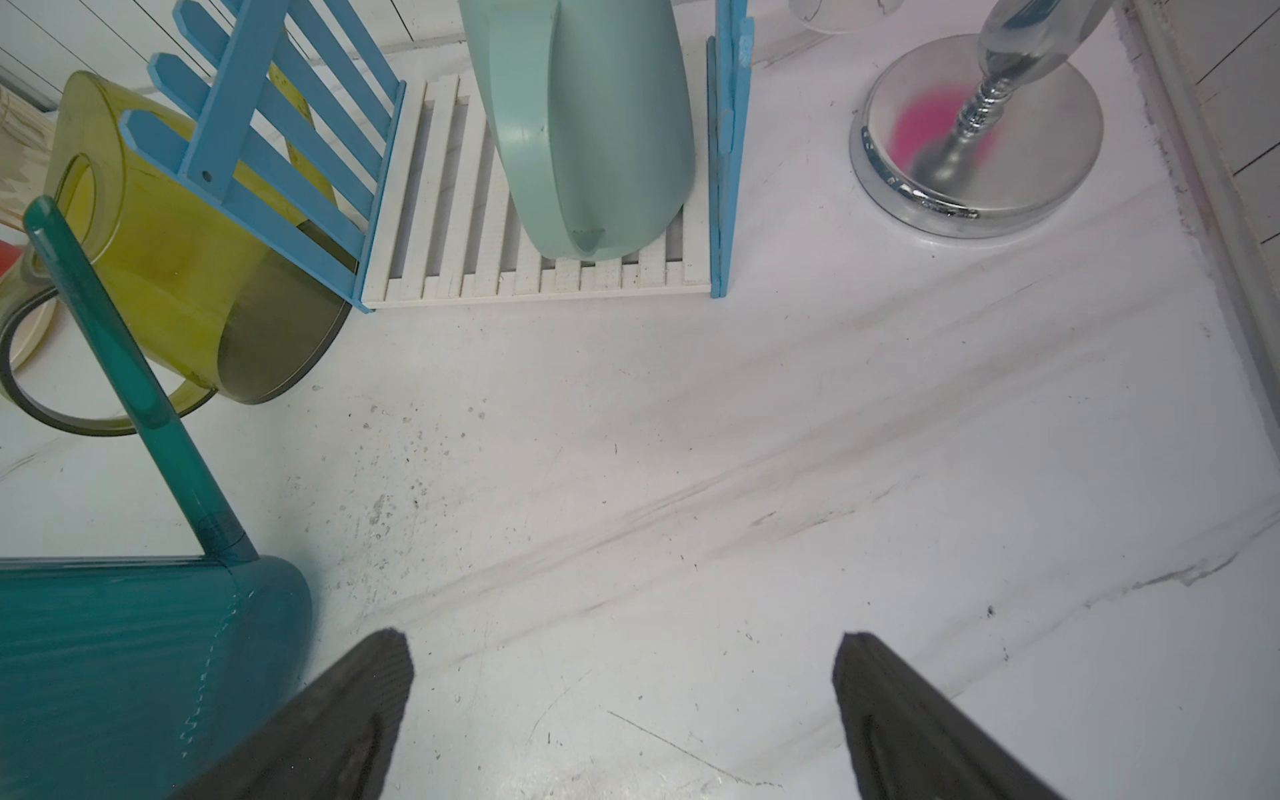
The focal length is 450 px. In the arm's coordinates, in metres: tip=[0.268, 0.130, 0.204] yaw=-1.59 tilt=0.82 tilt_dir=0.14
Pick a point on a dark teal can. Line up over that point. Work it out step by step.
Dark teal can: at (125, 657)
Going straight down, the gripper lands at: (678, 601)
Gap right in the image: about -0.253 m
Gap up in the image: about -0.023 m
Image right, in the arm's axes = (cos(yaw), sin(yaw)) = (cos(-1.59), sin(-1.59)) = (-0.019, -1.000)
Image up, in the arm's axes = (-sin(yaw), cos(yaw)) = (1.000, -0.019)
Move = gap right * image right + gap up * image up = -0.253 * (-0.019, -1.000) + (-0.023) * (1.000, -0.019) = (-0.018, 0.253) m
New position = tip + move = (0.268, 0.130) + (-0.018, 0.253) = (0.250, 0.383) m
Length of the move = sqrt((-0.018)^2 + 0.253^2) = 0.254 m
Already lined up (within 0.02 m)? 0.254 >= 0.02, so no
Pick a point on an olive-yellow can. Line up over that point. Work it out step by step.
Olive-yellow can: at (193, 277)
Going straight down, the gripper lands at: (678, 601)
Gap right in the image: about -0.323 m
Gap up in the image: about 0.189 m
Image right, in the arm's axes = (cos(yaw), sin(yaw)) = (cos(-1.59), sin(-1.59)) = (-0.019, -1.000)
Image up, in the arm's axes = (-sin(yaw), cos(yaw)) = (1.000, -0.019)
Move = gap right * image right + gap up * image up = -0.323 * (-0.019, -1.000) + 0.189 * (1.000, -0.019) = (0.195, 0.319) m
New position = tip + move = (0.268, 0.130) + (0.195, 0.319) = (0.463, 0.449) m
Length of the move = sqrt(0.195^2 + 0.319^2) = 0.374 m
Already lined up (within 0.02 m)? 0.374 >= 0.02, so no
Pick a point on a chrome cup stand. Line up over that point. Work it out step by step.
Chrome cup stand: at (977, 137)
Going straight down, the gripper lands at: (678, 601)
Gap right in the image: about 0.206 m
Gap up in the image: about 0.270 m
Image right, in the arm's axes = (cos(yaw), sin(yaw)) = (cos(-1.59), sin(-1.59)) = (-0.019, -1.000)
Image up, in the arm's axes = (-sin(yaw), cos(yaw)) = (1.000, -0.019)
Move = gap right * image right + gap up * image up = 0.206 * (-0.019, -1.000) + 0.270 * (1.000, -0.019) = (0.266, -0.211) m
New position = tip + move = (0.268, 0.130) + (0.266, -0.211) = (0.534, -0.081) m
Length of the move = sqrt(0.266^2 + (-0.211)^2) = 0.340 m
Already lined up (within 0.02 m)? 0.340 >= 0.02, so no
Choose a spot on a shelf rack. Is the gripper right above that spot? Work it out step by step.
Shelf rack: at (444, 208)
Going straight down, the gripper lands at: (678, 601)
Gap right in the image: about -0.187 m
Gap up in the image: about 0.281 m
Image right, in the arm's axes = (cos(yaw), sin(yaw)) = (cos(-1.59), sin(-1.59)) = (-0.019, -1.000)
Image up, in the arm's axes = (-sin(yaw), cos(yaw)) = (1.000, -0.019)
Move = gap right * image right + gap up * image up = -0.187 * (-0.019, -1.000) + 0.281 * (1.000, -0.019) = (0.285, 0.182) m
New position = tip + move = (0.268, 0.130) + (0.285, 0.182) = (0.553, 0.312) m
Length of the move = sqrt(0.285^2 + 0.182^2) = 0.338 m
Lined up (within 0.02 m)? 0.338 >= 0.02, so no
